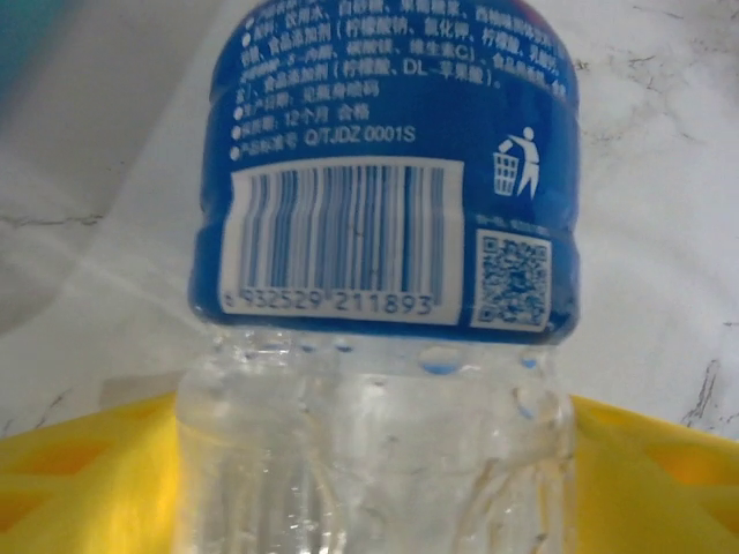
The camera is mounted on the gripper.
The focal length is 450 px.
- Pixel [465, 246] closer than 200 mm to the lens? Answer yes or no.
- Yes
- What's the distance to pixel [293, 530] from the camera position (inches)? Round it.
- 3 in
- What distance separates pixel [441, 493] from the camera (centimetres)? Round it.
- 8 cm
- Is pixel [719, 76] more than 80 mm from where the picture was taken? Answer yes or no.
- Yes
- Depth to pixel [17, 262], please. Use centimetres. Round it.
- 9 cm
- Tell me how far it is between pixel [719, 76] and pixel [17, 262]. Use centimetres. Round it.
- 23 cm
